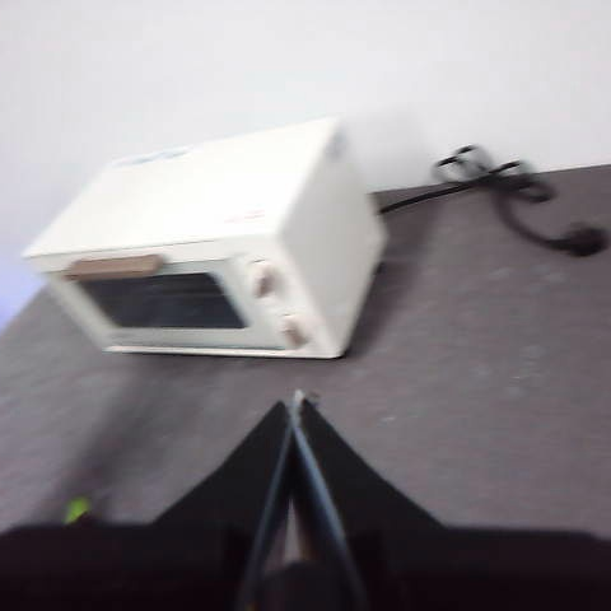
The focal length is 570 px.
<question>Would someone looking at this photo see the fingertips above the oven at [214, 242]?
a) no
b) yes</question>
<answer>a</answer>
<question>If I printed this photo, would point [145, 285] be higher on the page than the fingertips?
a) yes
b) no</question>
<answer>a</answer>
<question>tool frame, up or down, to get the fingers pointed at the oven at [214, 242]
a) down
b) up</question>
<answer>a</answer>
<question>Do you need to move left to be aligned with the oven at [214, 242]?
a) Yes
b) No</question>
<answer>a</answer>
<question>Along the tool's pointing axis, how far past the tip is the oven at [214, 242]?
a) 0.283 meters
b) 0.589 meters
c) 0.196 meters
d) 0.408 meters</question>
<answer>d</answer>
